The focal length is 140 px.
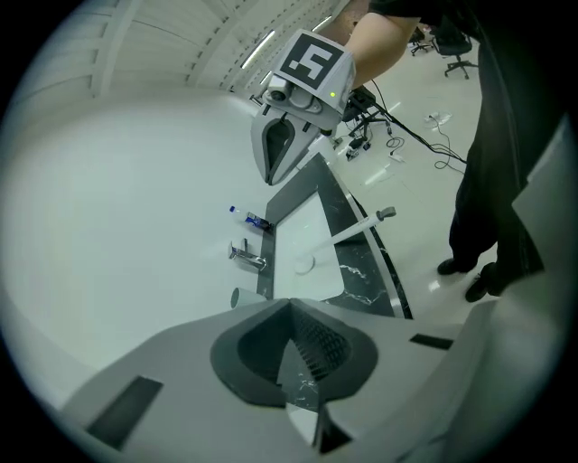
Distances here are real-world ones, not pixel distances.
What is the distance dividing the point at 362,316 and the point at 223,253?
655 millimetres

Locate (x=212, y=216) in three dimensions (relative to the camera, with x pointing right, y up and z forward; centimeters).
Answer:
(-41.3, 7.8, 66.6)

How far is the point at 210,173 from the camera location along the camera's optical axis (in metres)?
0.804

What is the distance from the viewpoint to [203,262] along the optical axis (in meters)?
0.522

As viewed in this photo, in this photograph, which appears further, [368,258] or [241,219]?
[241,219]

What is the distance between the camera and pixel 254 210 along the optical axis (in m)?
0.917

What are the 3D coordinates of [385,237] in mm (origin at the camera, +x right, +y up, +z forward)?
(962, -62, 1218)

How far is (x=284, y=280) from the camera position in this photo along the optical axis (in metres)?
0.553

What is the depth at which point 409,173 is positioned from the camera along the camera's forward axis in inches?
48.30

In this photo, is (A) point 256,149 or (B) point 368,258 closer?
(A) point 256,149

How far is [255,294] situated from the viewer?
522mm

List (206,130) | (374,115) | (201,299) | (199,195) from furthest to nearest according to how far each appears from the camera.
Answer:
1. (374,115)
2. (206,130)
3. (199,195)
4. (201,299)

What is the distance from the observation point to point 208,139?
95.6 cm

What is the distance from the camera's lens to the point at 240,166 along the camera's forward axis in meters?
1.067

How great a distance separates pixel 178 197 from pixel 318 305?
31.16 inches

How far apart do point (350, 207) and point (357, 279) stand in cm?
24.8

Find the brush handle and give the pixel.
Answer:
(358, 224)

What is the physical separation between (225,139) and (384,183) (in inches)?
73.60
